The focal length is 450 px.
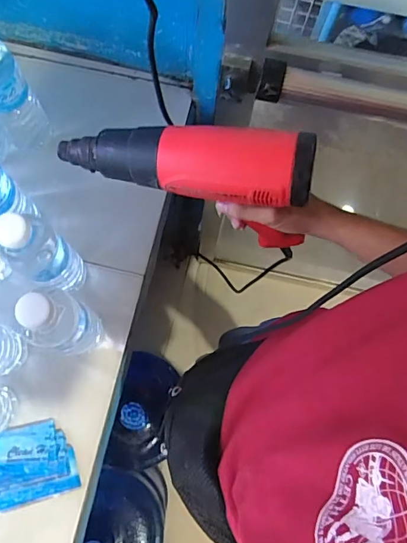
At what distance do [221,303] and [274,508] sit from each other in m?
1.09

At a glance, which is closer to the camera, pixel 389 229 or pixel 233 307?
pixel 389 229

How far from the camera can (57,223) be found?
2.018 ft

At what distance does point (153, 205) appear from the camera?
634 millimetres

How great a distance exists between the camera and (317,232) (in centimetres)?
50.4

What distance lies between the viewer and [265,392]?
0.41 meters

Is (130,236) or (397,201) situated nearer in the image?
(130,236)

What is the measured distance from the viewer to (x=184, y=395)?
515 mm

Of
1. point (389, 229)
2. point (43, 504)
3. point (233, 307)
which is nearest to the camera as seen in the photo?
point (389, 229)

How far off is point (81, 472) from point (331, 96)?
523mm

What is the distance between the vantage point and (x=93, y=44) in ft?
2.15

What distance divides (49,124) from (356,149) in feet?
4.16

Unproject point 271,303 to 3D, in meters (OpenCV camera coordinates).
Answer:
(0.206, 0.096, 1.393)

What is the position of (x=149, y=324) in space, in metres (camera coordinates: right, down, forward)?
(-0.172, 0.163, 1.398)

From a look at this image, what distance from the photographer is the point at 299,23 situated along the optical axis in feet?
1.58

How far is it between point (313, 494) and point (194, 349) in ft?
3.63

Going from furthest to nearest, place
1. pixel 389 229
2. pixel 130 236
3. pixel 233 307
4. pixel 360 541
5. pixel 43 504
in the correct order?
pixel 233 307 > pixel 130 236 > pixel 43 504 > pixel 389 229 > pixel 360 541

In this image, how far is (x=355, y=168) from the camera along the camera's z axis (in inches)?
65.09

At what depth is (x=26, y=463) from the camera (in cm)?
53.6

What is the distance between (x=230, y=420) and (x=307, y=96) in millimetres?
350

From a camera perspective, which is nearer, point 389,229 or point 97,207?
point 389,229

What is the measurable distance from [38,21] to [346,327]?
601 mm

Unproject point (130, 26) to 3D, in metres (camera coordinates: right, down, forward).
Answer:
(-0.102, -0.339, 0.608)
